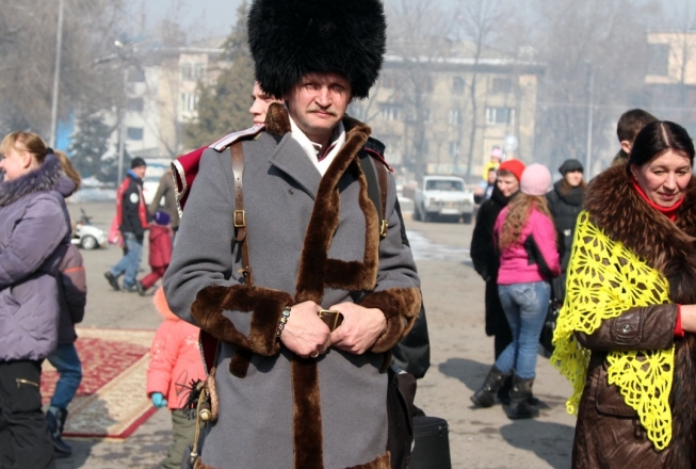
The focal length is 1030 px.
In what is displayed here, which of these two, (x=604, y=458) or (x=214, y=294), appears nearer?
(x=214, y=294)

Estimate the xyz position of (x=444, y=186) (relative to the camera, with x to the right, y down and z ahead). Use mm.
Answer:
(3648, -1824, 38858)

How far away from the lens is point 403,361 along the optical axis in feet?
12.9

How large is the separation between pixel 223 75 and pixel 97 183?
10497mm

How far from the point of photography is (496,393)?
27.3ft

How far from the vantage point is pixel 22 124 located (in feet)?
171

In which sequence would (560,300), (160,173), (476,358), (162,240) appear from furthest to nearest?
(160,173), (162,240), (476,358), (560,300)

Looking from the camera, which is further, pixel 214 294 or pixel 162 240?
pixel 162 240

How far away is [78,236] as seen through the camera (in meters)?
20.3

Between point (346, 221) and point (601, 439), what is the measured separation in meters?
1.55

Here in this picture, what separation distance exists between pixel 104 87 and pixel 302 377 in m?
54.6

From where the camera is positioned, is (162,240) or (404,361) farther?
(162,240)

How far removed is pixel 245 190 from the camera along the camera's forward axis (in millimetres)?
2881

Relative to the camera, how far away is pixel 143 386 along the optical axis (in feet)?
27.2

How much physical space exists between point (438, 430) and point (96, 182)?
2293 inches

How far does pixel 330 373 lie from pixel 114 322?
9.23 meters

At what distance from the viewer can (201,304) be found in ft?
9.16

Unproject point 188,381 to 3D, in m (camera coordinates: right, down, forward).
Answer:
(-0.77, 0.71, 5.03)

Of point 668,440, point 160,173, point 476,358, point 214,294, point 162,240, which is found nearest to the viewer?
point 214,294

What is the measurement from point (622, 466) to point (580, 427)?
254 millimetres

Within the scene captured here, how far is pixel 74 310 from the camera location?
600 cm

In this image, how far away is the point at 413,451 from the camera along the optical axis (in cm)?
359

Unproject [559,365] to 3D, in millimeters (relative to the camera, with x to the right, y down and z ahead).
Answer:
(920, 569, 4504)
